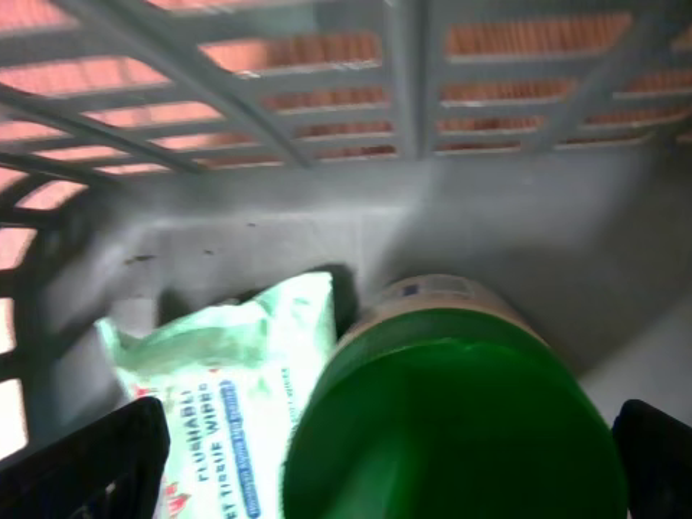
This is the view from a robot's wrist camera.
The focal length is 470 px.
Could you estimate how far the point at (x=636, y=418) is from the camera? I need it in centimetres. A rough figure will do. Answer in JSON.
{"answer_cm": 8}

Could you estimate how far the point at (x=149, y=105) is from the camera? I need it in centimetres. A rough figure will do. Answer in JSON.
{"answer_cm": 10}

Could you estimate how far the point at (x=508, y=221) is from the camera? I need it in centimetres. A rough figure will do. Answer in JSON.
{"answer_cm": 16}

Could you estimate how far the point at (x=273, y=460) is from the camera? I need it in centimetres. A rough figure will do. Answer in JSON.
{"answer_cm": 15}

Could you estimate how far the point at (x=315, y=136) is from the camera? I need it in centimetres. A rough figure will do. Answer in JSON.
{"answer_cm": 12}

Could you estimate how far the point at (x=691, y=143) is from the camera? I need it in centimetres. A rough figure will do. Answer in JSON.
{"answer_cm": 14}

